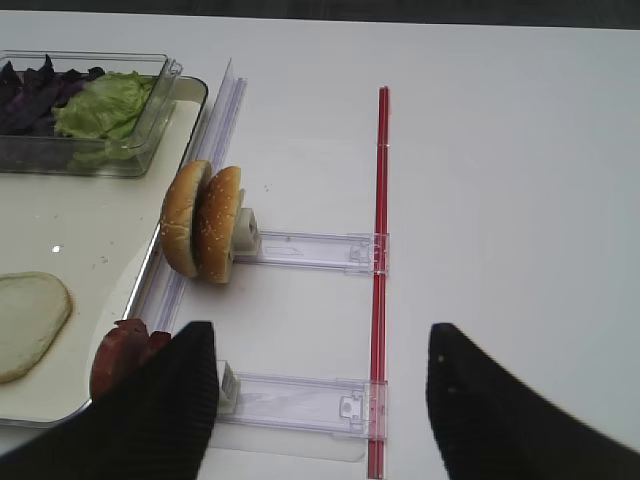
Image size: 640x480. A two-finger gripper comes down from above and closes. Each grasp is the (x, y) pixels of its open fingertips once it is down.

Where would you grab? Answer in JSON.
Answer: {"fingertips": [[156, 213], [256, 216]]}

